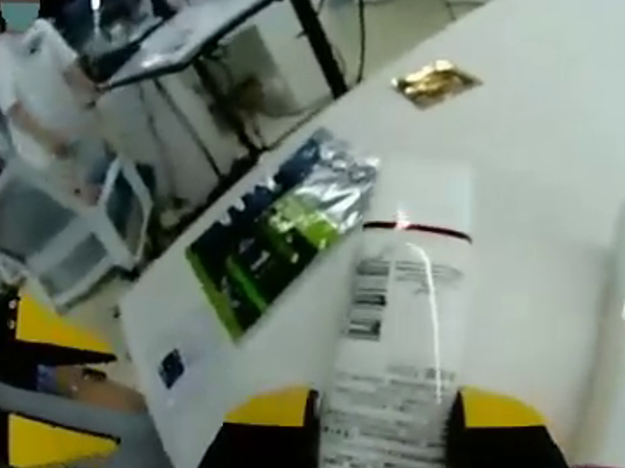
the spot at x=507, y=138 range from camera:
8.8 in
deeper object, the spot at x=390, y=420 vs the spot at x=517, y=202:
the spot at x=517, y=202
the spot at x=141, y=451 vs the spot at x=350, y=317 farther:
the spot at x=141, y=451
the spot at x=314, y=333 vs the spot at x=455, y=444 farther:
the spot at x=314, y=333
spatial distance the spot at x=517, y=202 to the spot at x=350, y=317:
5.4 in
